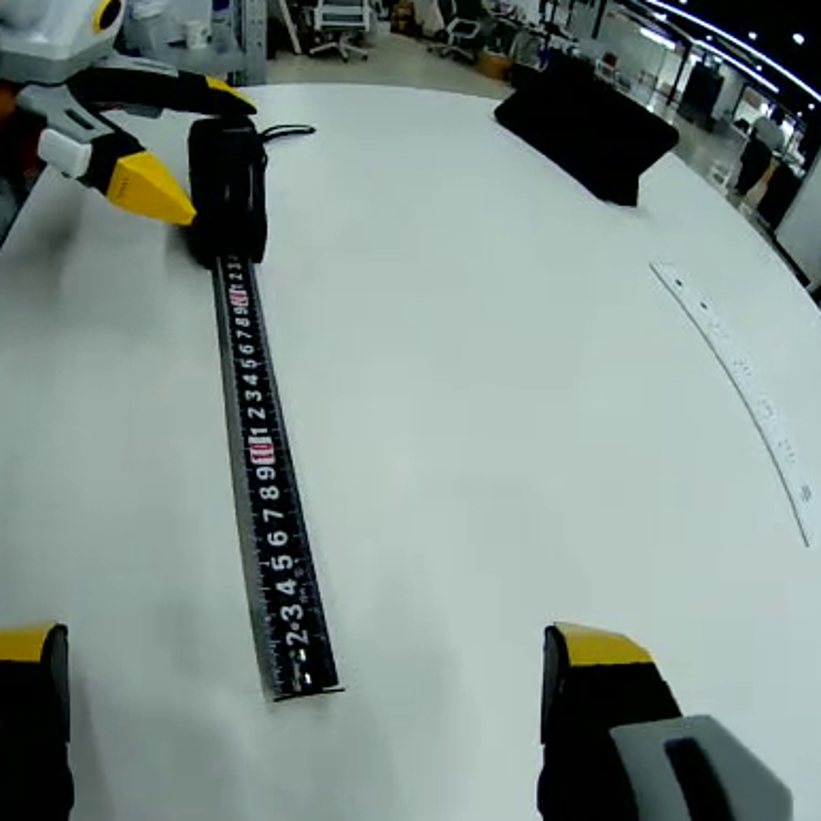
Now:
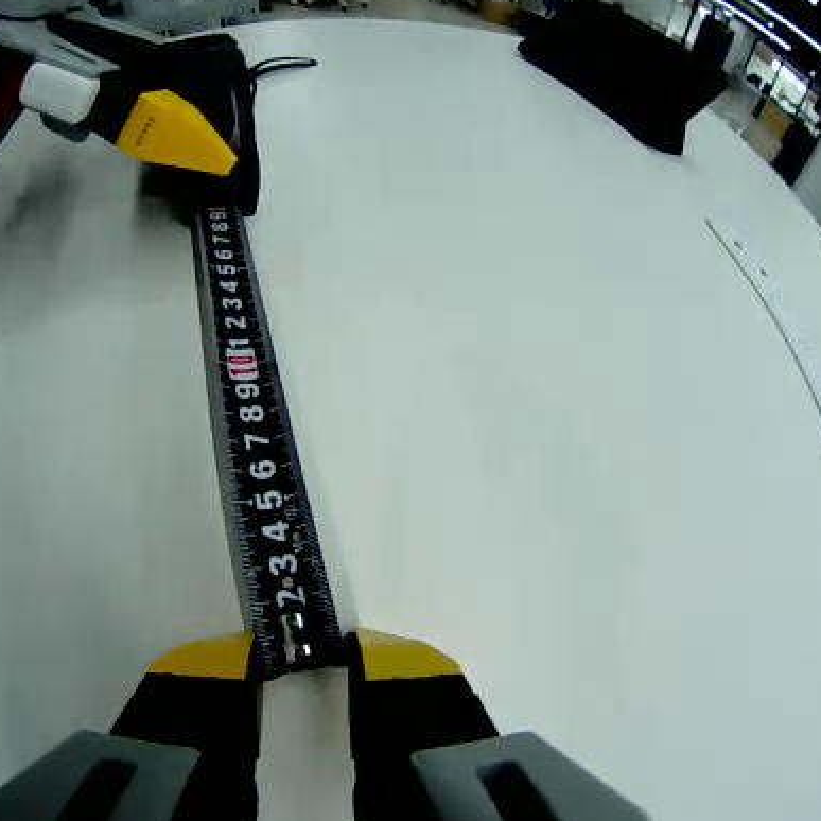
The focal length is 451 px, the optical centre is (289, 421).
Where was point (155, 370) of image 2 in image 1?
[183, 375]
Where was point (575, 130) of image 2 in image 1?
[539, 190]
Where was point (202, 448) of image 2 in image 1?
[218, 432]
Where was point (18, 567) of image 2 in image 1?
[63, 518]
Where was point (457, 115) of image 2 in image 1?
[432, 180]
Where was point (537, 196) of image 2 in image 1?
[492, 250]
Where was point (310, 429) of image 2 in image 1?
[298, 422]
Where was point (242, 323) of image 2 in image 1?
[251, 343]
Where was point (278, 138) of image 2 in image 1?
[281, 199]
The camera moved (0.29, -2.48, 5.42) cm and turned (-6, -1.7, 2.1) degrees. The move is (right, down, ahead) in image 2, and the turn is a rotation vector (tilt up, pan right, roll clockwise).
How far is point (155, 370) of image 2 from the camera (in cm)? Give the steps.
Match in image 1: (183, 375)
Lens distortion: small
Corrected for the turn = (183, 375) rotated by (6, 1.7, -2.1) degrees = (193, 331)
Disparity in y = 331 - 370 = -39 px
Pixels from centre = 331 - 421 = -90 px
Depth = (focal length · move down - pixels from centre · move ahead) / disparity = (451 · (-2.48) - (-90) · 5.42) / (-39) = (-1118.48 - (-487.8)) / (-39) = -630.68 / (-39) = 16.2 cm
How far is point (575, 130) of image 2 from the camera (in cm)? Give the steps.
Match in image 1: (539, 190)
Lens distortion: too large to triangulate
Estimated depth ≈ 26.8 cm
